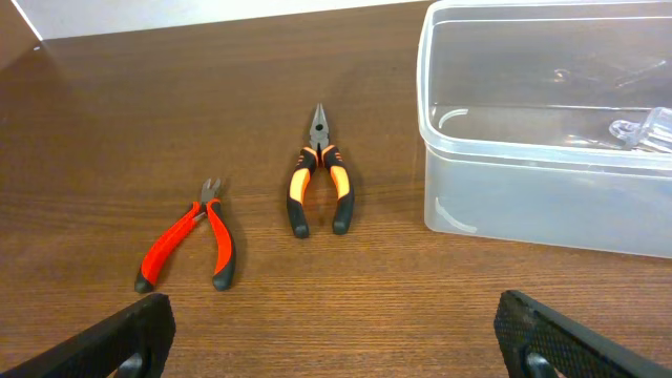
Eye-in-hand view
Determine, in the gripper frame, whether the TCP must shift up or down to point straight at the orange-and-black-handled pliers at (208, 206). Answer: down
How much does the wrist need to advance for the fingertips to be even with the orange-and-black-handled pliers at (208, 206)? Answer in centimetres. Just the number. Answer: 18
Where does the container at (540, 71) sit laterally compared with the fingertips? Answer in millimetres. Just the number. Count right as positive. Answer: 191
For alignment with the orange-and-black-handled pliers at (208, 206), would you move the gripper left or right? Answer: left
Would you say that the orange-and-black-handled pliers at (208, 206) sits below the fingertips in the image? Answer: no
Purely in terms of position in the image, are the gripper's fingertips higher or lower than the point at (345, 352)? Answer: higher
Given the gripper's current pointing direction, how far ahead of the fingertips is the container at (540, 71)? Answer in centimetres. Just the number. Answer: 26
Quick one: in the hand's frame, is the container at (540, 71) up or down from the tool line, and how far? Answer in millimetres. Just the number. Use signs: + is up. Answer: 32
